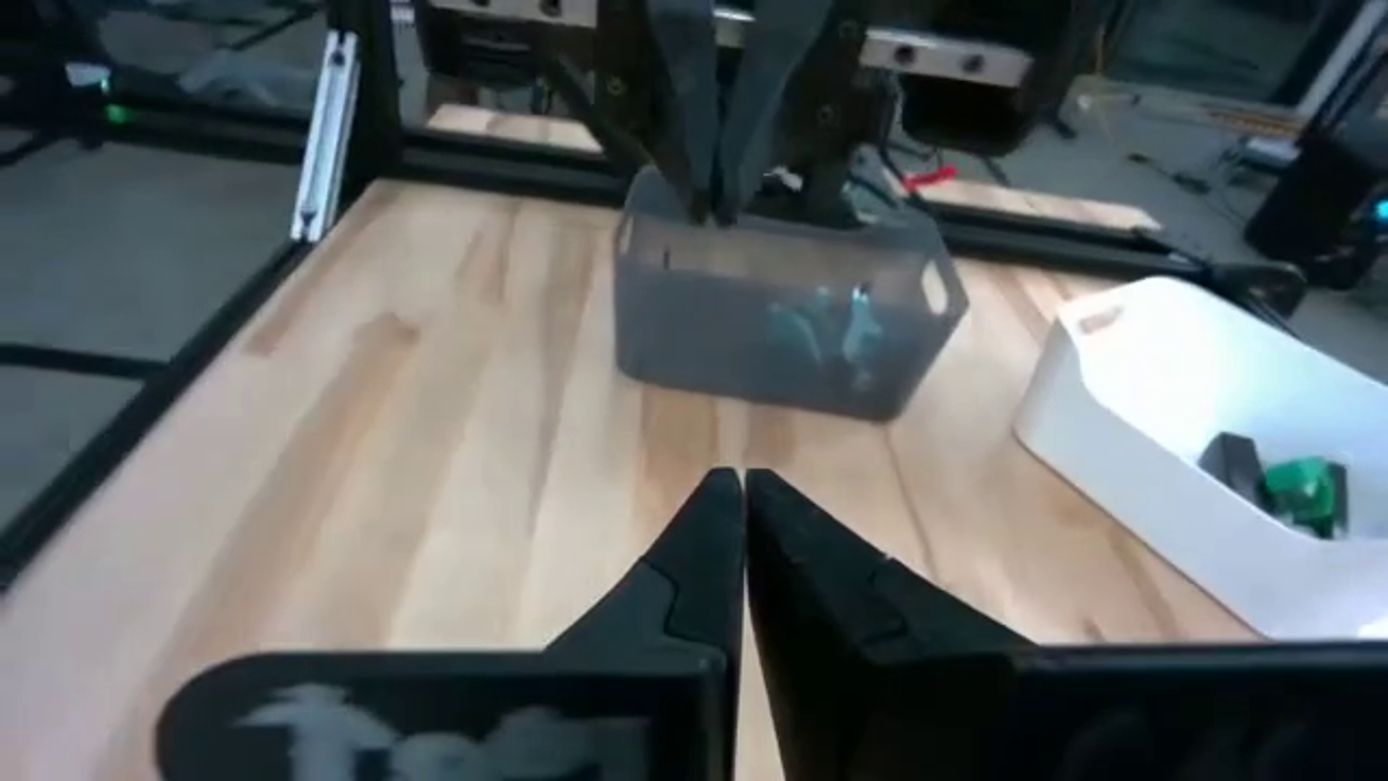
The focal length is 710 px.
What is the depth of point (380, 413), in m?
0.362
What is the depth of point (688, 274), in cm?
37.0
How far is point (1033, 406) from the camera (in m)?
0.408
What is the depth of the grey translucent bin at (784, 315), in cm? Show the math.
Real span ≈ 18.5 cm
Opposite edges: (614, 272), (955, 325)
Span in pixels = √((955 − 614)² + (325 − 272)²) = 345 px
Depth = focal length × real span ÷ span in pixels = 710 × 18.5 ÷ 345 = 38.1 cm
